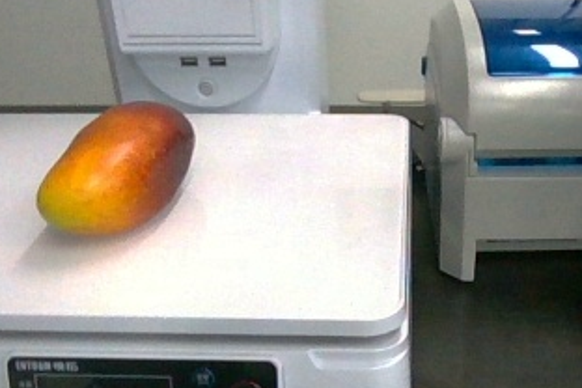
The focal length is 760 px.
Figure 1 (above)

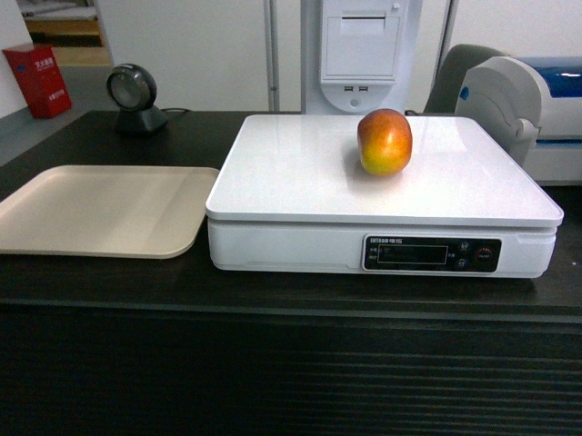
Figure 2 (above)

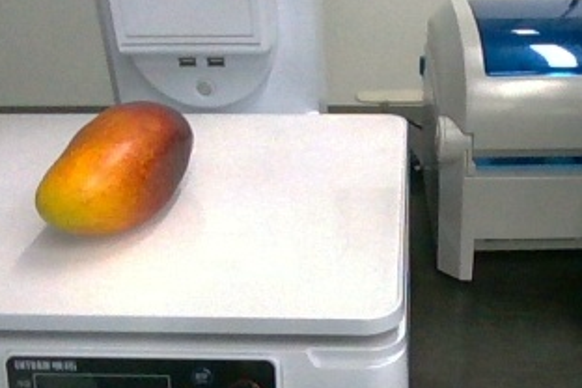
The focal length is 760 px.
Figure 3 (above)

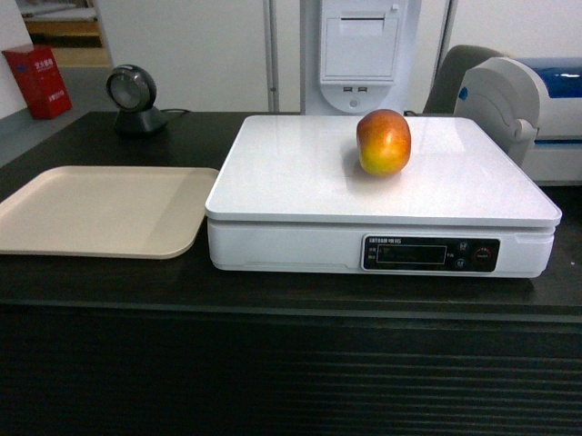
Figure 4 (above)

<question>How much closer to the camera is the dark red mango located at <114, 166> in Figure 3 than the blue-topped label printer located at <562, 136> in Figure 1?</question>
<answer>0.092 meters.</answer>
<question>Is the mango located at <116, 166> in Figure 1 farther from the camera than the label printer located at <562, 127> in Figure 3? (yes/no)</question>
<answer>No.</answer>
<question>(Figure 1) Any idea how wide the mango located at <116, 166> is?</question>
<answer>0.060 meters.</answer>
